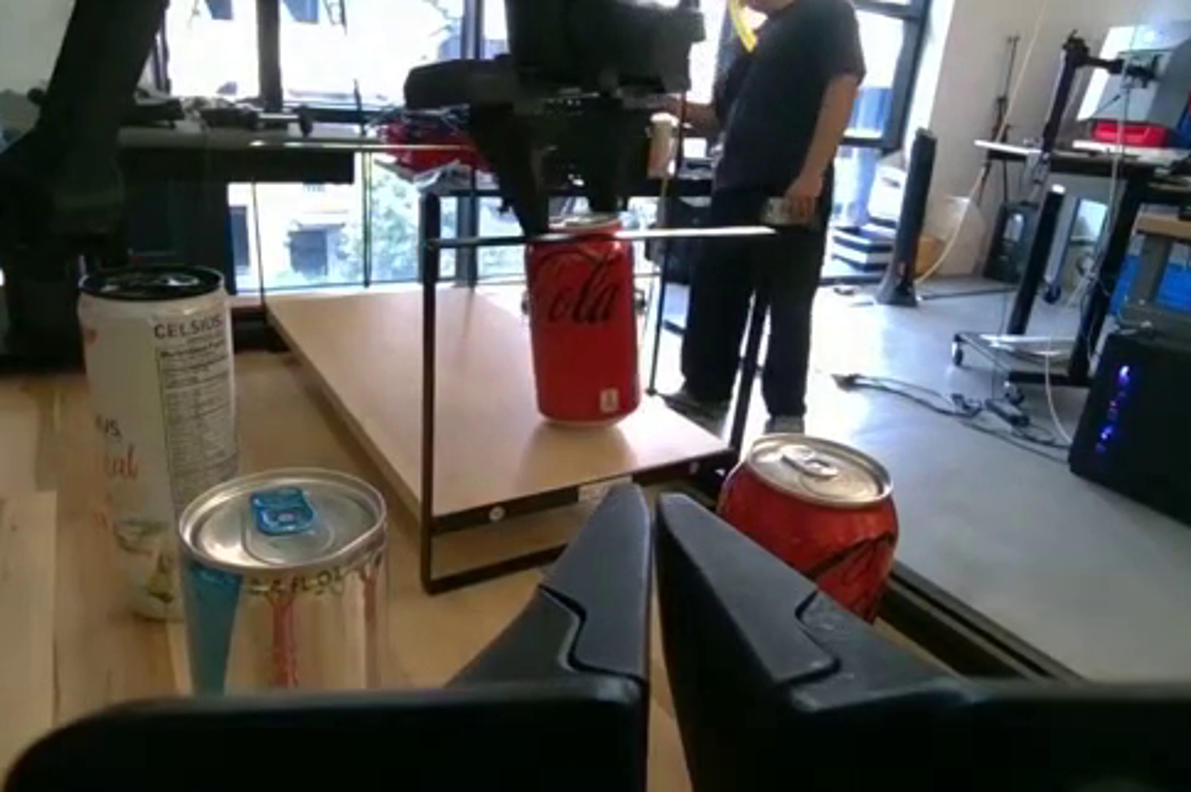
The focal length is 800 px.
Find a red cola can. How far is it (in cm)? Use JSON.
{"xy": [581, 271], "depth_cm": 45.0}
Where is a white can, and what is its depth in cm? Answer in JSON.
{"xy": [153, 308], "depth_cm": 31.2}
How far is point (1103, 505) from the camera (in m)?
2.484
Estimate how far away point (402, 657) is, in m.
0.358
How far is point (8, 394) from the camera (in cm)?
58.2
